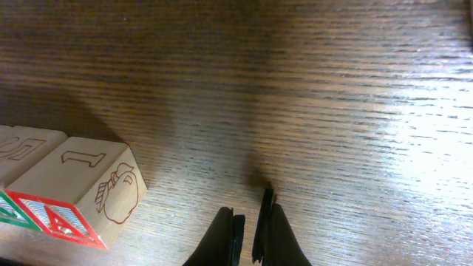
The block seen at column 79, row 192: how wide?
approximately 4.7cm
